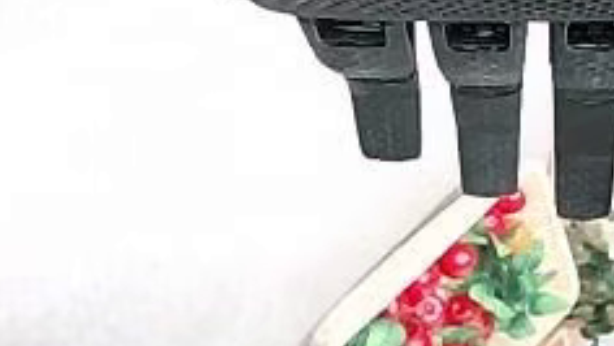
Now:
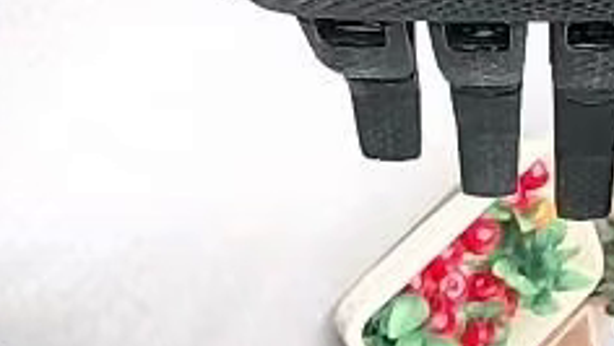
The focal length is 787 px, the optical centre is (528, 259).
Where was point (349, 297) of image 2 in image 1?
[325, 323]
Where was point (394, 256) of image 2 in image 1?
[370, 281]
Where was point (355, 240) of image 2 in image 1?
[331, 266]
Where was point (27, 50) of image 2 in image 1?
[4, 80]
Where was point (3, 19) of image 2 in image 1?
out of view
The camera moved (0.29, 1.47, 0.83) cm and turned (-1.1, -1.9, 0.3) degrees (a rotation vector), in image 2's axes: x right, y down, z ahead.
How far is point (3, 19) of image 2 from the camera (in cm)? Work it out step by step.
Same point in image 1: out of view, so can't triangulate
Estimated depth ~ 59.5 cm
